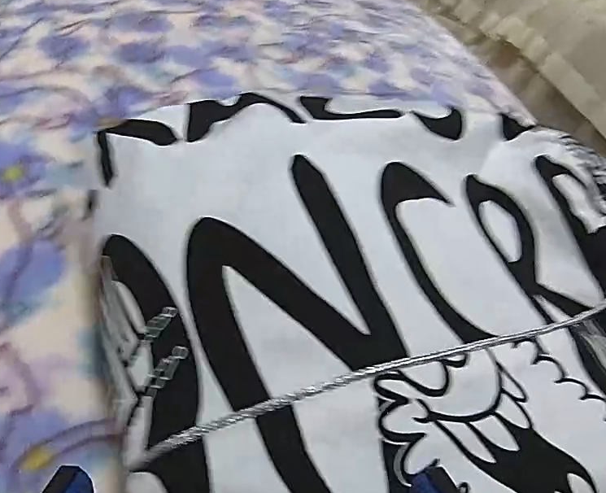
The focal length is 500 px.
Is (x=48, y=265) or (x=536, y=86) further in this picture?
(x=536, y=86)

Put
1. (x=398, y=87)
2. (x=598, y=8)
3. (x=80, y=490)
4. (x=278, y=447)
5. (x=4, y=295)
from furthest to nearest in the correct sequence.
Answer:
(x=598, y=8) > (x=398, y=87) > (x=4, y=295) > (x=278, y=447) > (x=80, y=490)

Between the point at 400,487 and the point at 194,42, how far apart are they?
0.437 metres

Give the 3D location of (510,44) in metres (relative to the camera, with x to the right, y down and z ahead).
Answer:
(0.516, -0.519, 1.105)

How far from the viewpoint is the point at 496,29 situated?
1.139 m

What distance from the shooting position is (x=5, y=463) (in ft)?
0.517

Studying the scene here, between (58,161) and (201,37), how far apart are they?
237 millimetres

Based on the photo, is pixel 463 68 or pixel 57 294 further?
pixel 463 68

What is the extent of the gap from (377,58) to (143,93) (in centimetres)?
31.3

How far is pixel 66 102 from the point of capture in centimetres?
32.2

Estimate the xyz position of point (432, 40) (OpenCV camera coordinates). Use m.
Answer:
(0.198, -0.316, 0.699)

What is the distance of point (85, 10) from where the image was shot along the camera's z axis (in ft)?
1.468

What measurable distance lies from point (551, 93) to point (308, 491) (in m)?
1.186

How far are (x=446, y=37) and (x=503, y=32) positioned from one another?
1.668 feet

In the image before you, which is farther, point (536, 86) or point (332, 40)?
point (536, 86)

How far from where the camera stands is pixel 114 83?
0.355 metres

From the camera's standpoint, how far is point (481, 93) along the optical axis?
0.602 m

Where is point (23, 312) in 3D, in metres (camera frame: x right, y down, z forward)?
(-0.130, 0.027, 0.208)

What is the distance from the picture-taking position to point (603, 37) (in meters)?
0.945

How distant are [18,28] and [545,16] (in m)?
1.156

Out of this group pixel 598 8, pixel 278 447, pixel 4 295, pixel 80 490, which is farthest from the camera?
pixel 598 8

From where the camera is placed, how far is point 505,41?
111.5 centimetres

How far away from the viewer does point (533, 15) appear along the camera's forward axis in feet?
3.561
